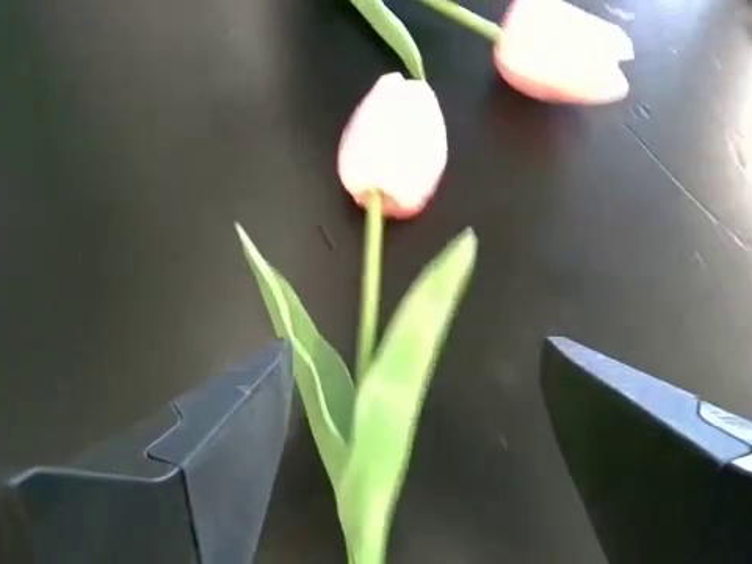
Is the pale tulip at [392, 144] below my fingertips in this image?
no
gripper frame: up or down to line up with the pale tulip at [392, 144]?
up
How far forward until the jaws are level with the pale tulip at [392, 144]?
approx. 71 mm
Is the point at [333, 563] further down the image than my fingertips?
yes
